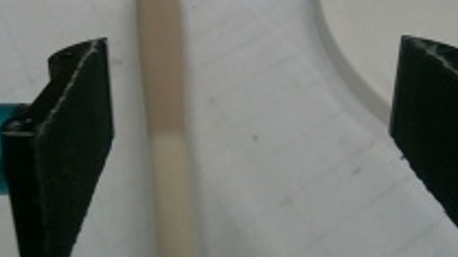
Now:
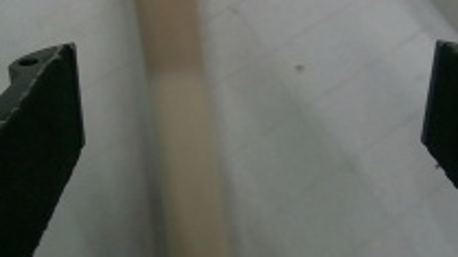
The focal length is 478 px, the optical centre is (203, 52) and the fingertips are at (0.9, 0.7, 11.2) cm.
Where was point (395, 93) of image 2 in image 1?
[322, 153]
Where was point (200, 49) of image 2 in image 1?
[186, 126]
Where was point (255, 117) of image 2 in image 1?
[222, 169]
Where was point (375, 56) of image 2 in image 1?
[309, 128]
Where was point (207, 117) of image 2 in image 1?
[189, 169]
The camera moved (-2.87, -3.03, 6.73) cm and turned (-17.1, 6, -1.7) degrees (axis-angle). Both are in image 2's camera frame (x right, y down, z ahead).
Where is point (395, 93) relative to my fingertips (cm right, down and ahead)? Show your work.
In image 1: (322, 153)
Lens distortion: small
Without the rotation = (322, 153) rotated by (17.1, -6, 1.7) degrees = (267, 11)
Shift in x = 267 - 395 = -128 px
Pixels from centre = 267 - 203 = 64 px
Depth = (focal length * move right - pixels from centre * move ahead) / shift = (478 * (-2.87) - 64 * 6.73) / (-128) = (-1371.86 - 430.72) / (-128) = -1802.58 / (-128) = 14.1 cm
Right of the camera = (x - centre x) * depth / focal length = (395 - 203) * 14.1 / 478 = 5.7 cm
Down from the camera = (y - centre y) * depth / focal length = (93 - 52) * 14.1 / 478 = 1.2 cm
From the fingertips = (right, down, depth) - fingertips = (5.7, 1.2, 14.1) - (0.9, 0.7, 11.2) = (4.8, 0.5, 2.9) cm
Is that point where the fingertips would close? no
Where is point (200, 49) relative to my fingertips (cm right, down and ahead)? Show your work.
In image 1: (186, 126)
Lens distortion: small
Without the rotation = (186, 126) rotated by (17.1, -6, 1.7) degrees = (135, -19)
Shift in y = -19 - 49 = -68 px
Pixels from centre = -19 - 52 = -71 px
Depth = (focal length * move down - pixels from centre * move ahead) / shift = (478 * (-3.03) - (-71) * 6.73) / (-68) = (-1448.34 - (-477.83)) / (-68) = -970.51 / (-68) = 14.3 cm
Right of the camera = (x - centre x) * depth / focal length = (200 - 203) * 14.3 / 478 = -0.1 cm
Down from the camera = (y - centre y) * depth / focal length = (49 - 52) * 14.3 / 478 = -0.1 cm
From the fingertips = (right, down, depth) - fingertips = (-0.1, -0.1, 14.3) - (0.9, 0.7, 11.2) = (-1.0, -0.8, 3.1) cm
Is that point where the fingertips would close? no
